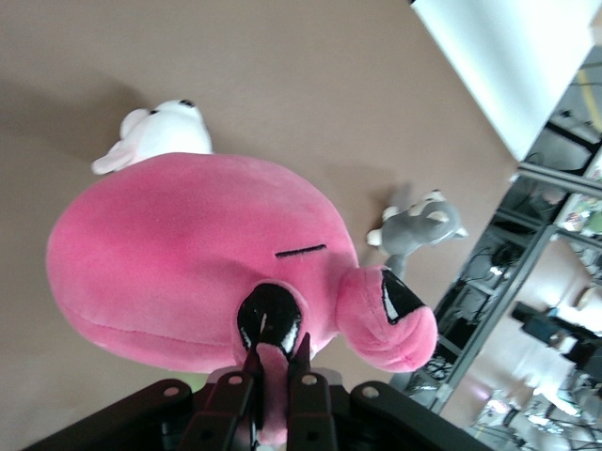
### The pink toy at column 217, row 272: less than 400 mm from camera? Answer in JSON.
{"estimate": true}

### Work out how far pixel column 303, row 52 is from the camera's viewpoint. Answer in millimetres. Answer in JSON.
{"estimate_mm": 617}

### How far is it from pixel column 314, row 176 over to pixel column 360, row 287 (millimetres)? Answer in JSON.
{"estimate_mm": 579}

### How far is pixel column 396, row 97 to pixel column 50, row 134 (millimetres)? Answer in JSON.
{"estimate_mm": 630}

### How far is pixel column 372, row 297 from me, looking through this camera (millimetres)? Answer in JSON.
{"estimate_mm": 167}

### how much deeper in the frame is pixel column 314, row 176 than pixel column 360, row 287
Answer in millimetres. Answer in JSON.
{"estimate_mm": 563}

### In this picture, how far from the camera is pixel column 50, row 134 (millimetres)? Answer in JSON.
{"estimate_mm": 468}

